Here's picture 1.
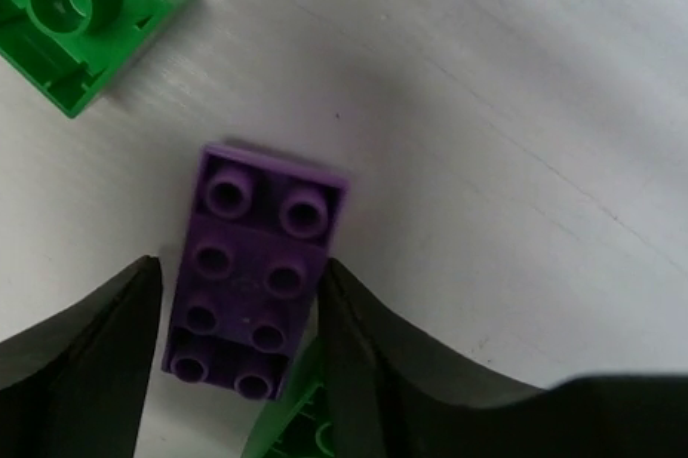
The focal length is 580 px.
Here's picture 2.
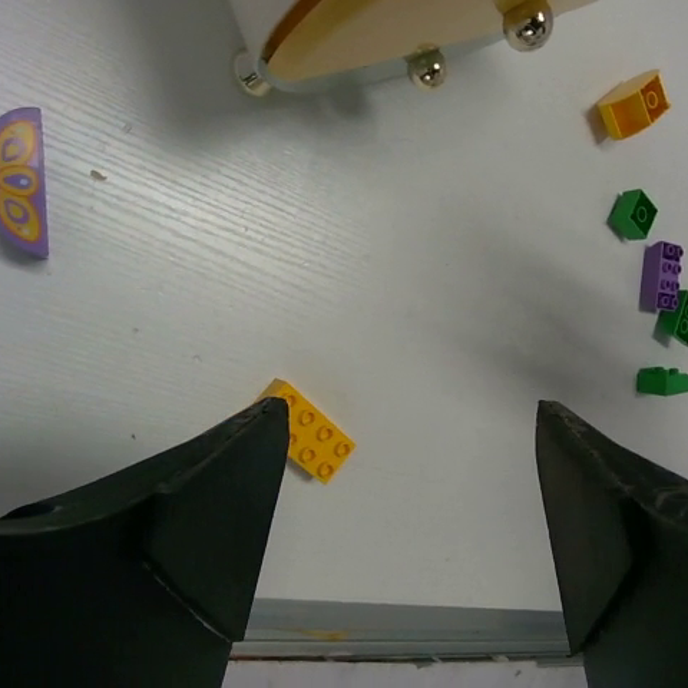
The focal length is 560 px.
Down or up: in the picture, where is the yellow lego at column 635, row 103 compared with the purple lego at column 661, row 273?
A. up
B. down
A. up
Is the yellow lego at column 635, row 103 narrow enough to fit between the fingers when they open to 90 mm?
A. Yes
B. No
A. Yes
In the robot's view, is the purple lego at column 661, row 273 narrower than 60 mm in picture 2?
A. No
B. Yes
B. Yes
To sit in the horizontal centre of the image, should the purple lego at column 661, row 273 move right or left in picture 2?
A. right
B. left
B. left
